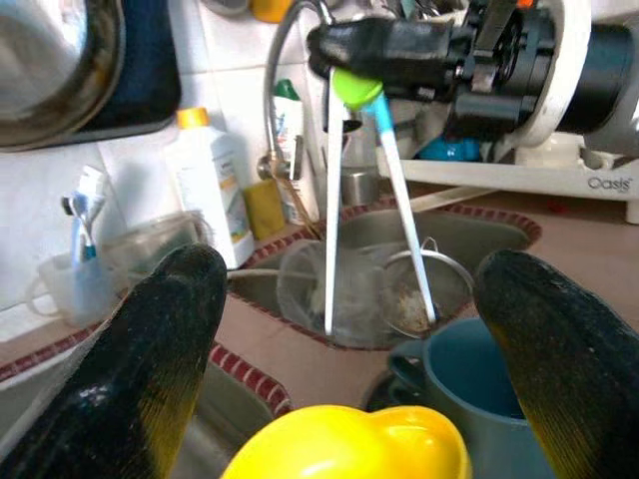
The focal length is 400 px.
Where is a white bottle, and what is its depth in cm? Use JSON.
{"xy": [205, 152], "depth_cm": 52.2}
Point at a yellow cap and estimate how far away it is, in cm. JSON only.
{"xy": [192, 117], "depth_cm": 52.9}
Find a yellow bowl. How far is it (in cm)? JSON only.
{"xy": [322, 441], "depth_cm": 20.9}
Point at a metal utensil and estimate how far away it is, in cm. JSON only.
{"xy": [61, 47], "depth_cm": 40.0}
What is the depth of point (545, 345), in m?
0.07
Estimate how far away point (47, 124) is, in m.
0.43
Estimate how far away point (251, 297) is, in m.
0.56
